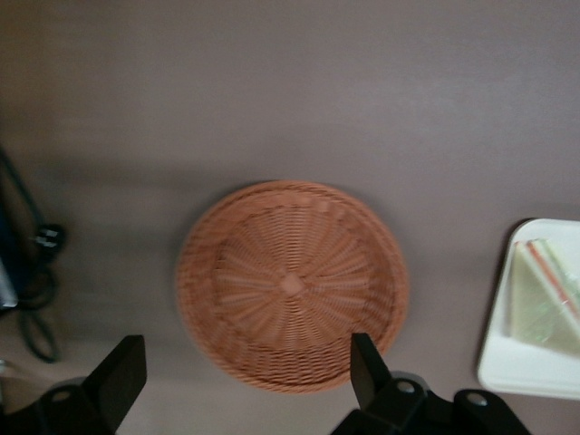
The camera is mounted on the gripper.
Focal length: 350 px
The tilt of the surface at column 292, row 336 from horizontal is 5 degrees.
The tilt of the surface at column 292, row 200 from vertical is 39 degrees.
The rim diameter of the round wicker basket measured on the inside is 11 in.
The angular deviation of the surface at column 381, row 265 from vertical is 33 degrees.
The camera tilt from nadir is 15 degrees.
